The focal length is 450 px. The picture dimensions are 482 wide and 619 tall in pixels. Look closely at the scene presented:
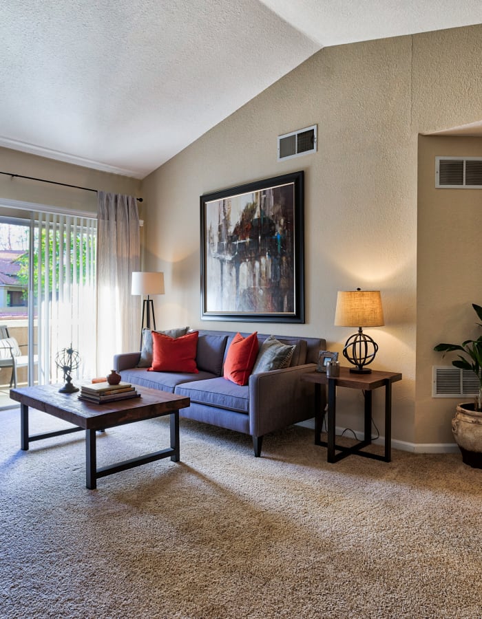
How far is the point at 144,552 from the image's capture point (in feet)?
6.73

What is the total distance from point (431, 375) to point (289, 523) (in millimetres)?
1800

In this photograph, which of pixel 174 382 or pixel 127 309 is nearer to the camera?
pixel 174 382

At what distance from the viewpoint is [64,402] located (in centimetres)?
311

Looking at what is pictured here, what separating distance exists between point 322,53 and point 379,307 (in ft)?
7.72

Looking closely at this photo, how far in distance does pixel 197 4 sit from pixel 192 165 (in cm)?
214

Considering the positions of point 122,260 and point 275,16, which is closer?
point 275,16

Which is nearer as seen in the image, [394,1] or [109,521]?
[109,521]

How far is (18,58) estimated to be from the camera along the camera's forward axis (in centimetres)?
357

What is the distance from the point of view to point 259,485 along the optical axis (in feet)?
9.21

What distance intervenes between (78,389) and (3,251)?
7.43 feet

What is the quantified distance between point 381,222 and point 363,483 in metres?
2.04

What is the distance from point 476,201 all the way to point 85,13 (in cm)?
321

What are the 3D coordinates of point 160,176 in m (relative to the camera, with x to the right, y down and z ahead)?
(-1.04, -1.72, 5.79)

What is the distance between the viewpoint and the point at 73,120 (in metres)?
4.49

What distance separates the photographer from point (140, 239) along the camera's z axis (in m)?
5.99

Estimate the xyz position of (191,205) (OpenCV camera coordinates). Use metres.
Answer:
(-0.59, -1.24, 5.35)

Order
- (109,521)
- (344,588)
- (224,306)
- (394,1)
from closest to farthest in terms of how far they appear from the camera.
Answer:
(344,588)
(109,521)
(394,1)
(224,306)

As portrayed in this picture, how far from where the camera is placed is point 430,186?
3.49 metres

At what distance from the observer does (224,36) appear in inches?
143

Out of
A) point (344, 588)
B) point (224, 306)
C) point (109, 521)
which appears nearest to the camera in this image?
point (344, 588)

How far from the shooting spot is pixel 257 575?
74.0 inches

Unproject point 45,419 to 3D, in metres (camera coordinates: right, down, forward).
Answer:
(-1.90, 1.08, 4.39)
